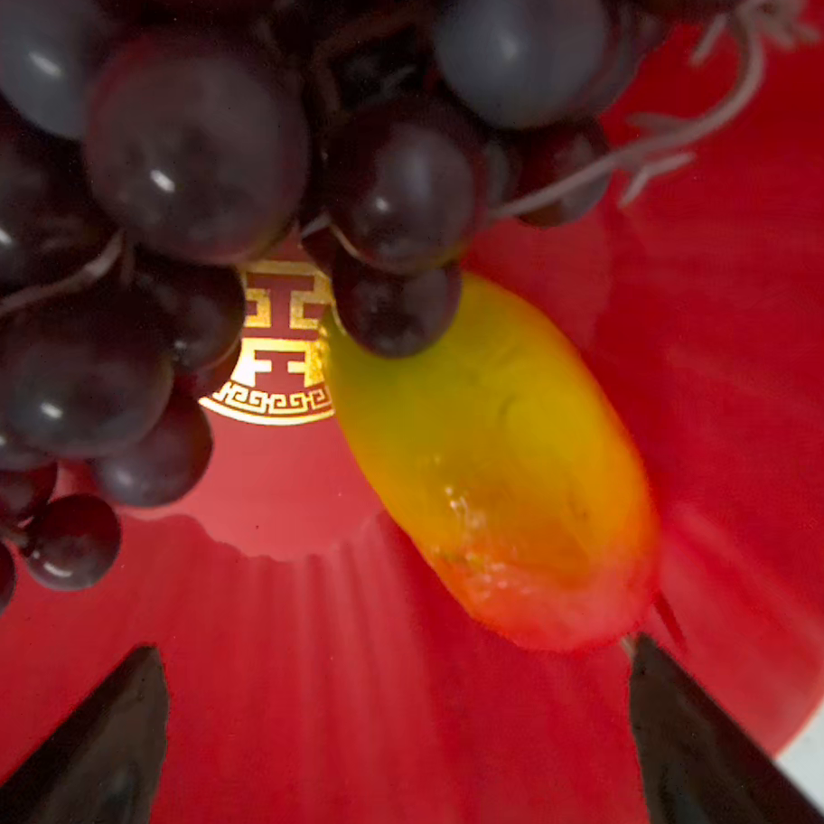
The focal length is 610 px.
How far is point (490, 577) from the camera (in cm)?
9.5
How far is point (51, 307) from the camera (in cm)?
6.7
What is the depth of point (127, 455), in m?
0.080
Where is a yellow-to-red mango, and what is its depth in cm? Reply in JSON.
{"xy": [496, 461], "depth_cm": 9.0}
